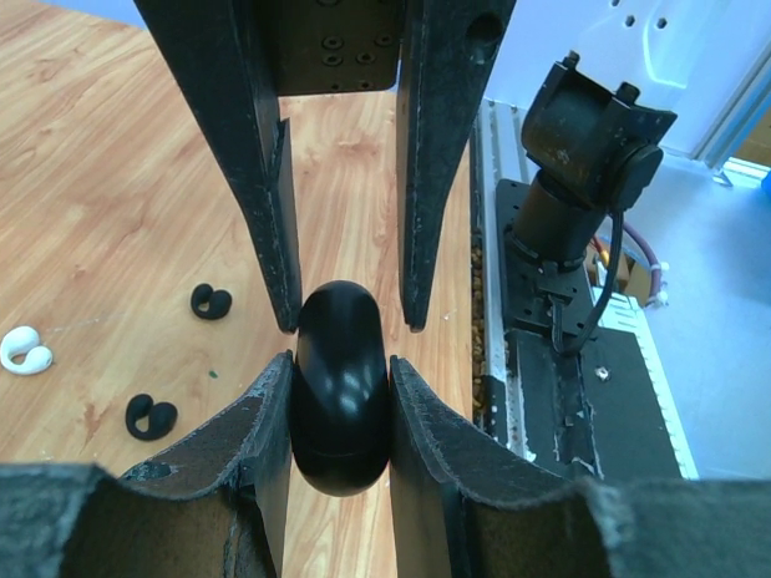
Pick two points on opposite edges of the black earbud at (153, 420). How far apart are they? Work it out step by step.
Actual size: about 2.6 cm
Opposite edges: (125, 410), (172, 428)
Size in pixels = sqrt((172 - 125)^2 + (428 - 410)^2) = 50 px
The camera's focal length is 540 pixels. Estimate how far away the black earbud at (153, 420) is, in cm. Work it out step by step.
Depth = focal length * actual size / size in pixels = 540 * 2.6 / 50 = 28.1 cm
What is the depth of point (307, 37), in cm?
14.3
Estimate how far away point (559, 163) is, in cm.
36.7
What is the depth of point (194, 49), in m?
0.110
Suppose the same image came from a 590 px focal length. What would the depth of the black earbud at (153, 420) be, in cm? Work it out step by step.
Depth = focal length * actual size / size in pixels = 590 * 2.6 / 50 = 30.7 cm
